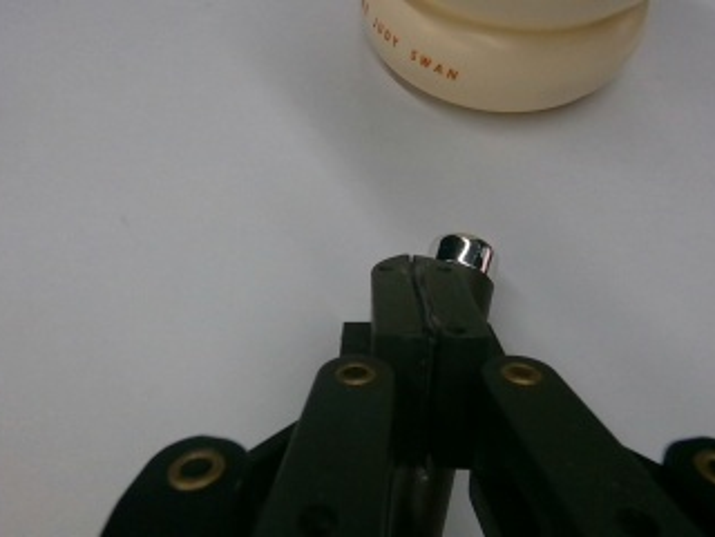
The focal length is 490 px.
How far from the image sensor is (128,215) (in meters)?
0.153

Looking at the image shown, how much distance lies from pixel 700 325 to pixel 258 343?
121 mm

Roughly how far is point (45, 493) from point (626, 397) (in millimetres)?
143

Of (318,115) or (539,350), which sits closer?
(539,350)

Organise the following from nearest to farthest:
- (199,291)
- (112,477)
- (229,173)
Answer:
1. (112,477)
2. (199,291)
3. (229,173)

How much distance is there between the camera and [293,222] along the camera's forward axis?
0.150 metres

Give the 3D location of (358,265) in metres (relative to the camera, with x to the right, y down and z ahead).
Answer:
(0.000, -0.001, 0.142)

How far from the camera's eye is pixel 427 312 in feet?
0.274

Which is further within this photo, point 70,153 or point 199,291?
point 70,153

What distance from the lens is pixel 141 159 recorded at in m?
0.164

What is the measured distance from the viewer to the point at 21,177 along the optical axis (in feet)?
0.529

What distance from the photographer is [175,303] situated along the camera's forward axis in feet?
0.452

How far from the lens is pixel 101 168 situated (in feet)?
0.533

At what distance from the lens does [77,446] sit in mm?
119

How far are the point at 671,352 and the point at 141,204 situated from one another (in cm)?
16.0

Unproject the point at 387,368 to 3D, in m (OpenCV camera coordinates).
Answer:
(0.004, 0.015, 0.071)

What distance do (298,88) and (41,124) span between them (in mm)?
91
